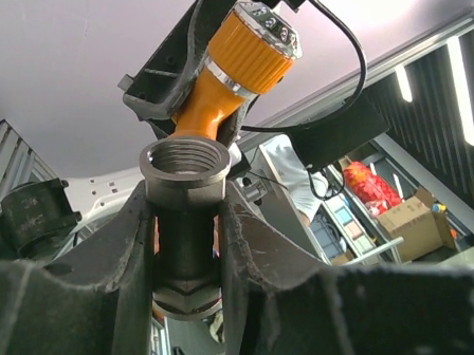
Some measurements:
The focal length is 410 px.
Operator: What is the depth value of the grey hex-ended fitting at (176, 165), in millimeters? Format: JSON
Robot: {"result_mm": 128}
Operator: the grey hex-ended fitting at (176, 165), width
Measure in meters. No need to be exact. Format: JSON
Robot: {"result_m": 0.02}
